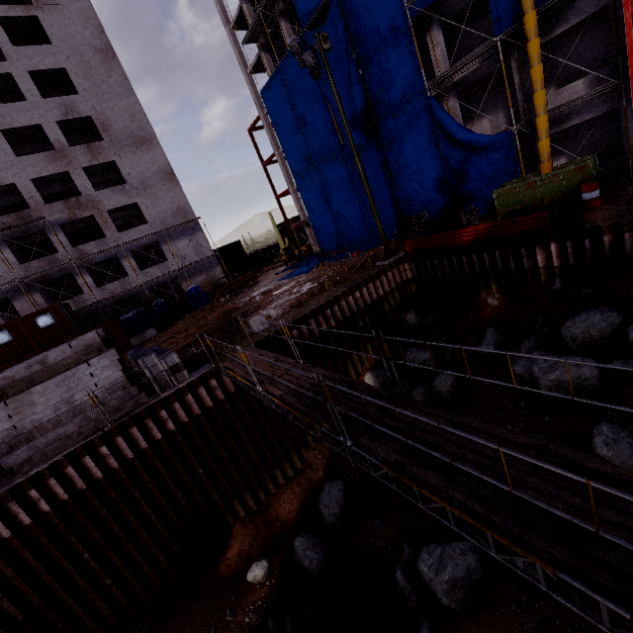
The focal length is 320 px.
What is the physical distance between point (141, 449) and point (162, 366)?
2.93m

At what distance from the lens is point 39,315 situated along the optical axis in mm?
21531

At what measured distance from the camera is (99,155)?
29.5 metres

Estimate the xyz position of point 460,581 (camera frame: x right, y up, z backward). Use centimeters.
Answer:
(325, -598, -715)

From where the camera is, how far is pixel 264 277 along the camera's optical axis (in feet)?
115

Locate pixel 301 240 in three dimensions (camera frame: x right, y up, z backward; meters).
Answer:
(-2.40, 11.83, -49.47)

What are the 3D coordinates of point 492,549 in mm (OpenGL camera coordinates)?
(1993, -2645, -3594)

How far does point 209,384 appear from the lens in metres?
12.3

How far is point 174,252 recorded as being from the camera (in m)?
31.6

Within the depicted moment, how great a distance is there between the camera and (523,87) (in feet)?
53.3

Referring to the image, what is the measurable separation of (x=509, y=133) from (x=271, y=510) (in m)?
21.2

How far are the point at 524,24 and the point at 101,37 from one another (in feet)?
116

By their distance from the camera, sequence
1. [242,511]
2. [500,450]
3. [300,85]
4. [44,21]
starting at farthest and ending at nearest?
[44,21]
[300,85]
[242,511]
[500,450]

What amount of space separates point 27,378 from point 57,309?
1470 centimetres

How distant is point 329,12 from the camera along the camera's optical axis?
20359 mm

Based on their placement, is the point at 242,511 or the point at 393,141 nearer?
the point at 242,511

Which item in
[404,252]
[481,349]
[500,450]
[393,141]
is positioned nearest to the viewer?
[500,450]

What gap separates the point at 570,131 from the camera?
1875cm

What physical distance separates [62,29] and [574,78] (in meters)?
39.8

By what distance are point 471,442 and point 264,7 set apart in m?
34.0

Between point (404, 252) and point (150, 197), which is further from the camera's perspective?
point (150, 197)

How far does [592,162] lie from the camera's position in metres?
12.5

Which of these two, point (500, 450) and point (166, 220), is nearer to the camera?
point (500, 450)
